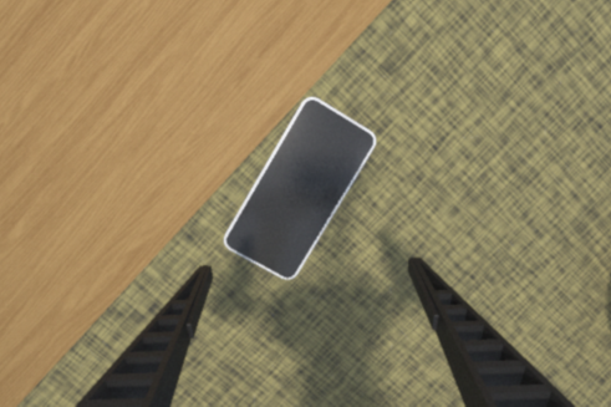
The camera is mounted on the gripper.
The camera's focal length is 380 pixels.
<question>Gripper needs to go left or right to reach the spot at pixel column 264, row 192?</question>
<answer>Left</answer>
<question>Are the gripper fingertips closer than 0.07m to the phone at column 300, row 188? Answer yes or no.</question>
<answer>No</answer>
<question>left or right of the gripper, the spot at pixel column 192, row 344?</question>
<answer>Left</answer>
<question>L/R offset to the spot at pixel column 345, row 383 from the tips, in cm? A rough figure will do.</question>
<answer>Right: 4cm</answer>
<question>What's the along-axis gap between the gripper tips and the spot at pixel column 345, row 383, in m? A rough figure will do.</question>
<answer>0.09m</answer>
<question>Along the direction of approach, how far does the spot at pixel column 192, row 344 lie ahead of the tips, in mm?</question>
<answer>94mm</answer>
